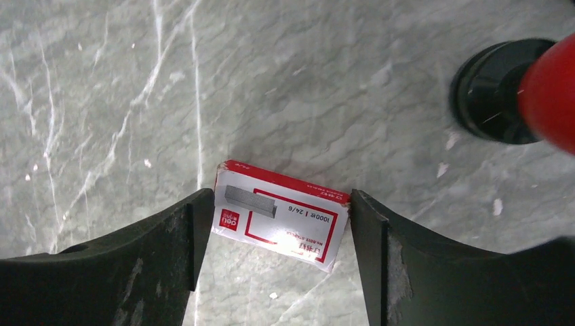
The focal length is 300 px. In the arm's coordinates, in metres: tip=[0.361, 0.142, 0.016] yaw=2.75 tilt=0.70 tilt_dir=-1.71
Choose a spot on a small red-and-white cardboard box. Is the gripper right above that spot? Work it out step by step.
Small red-and-white cardboard box: at (280, 213)
Spot straight below the gripper: (281, 198)
Error right in the picture ≈ -0.001 m
Error up in the picture ≈ -0.008 m
Picture right, in the arm's axes = (cos(yaw), sin(yaw)) = (cos(2.75), sin(2.75)) = (-0.924, 0.382)
Picture up, in the arm's axes = (-sin(yaw), cos(yaw)) = (-0.382, -0.924)
Move = error right × picture right + error up × picture up = -0.001 × (-0.924, 0.382) + (-0.008) × (-0.382, -0.924) = (0.004, 0.007) m
Target = tip + move = (0.361, 0.142) + (0.004, 0.007) = (0.365, 0.149) m
Distance to move = √(0.004² + 0.007²) = 0.008 m
Lined up (within 0.02 m)? 0.008 < 0.02, so yes
